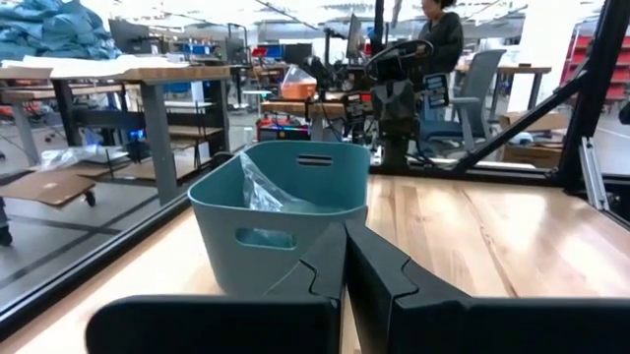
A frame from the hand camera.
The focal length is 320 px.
Input: I'm trying to figure out how much farther back the spot at pixel (306, 114) is than the spot at pixel (247, 166). Any idea? Report lengths in m. Answer in JSON.
Output: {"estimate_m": 1.8}
Input: I'm trying to figure out how much farther back the spot at pixel (283, 21) is than the spot at pixel (102, 205). Any idea? Report lengths in m. Answer in JSON.
Output: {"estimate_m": 2.3}
Input: I'm trying to figure out how much farther back the spot at pixel (499, 23) is than the spot at pixel (191, 85). Any idea? Report lengths in m. Answer in JSON.
Output: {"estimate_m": 2.6}
Input: From this vantage point, how far off is the spot at pixel (517, 34)? Report lengths in m. Answer in JSON.
Output: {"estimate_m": 4.5}
